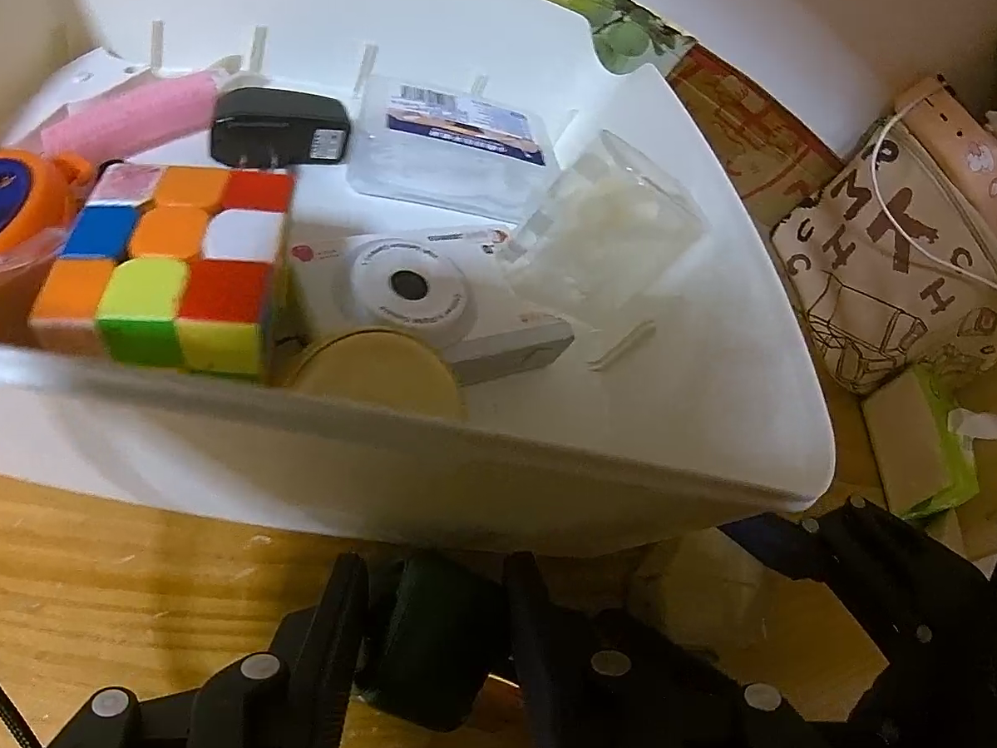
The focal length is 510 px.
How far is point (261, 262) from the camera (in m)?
0.101
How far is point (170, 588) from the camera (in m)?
0.120
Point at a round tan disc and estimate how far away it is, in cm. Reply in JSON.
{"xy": [381, 381], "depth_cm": 12.3}
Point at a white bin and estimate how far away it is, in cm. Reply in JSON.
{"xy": [346, 457], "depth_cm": 7.3}
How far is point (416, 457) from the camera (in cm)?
7.1
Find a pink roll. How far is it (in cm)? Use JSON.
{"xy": [130, 116], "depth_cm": 15.5}
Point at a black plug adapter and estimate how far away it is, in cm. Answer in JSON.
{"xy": [279, 125], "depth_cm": 17.0}
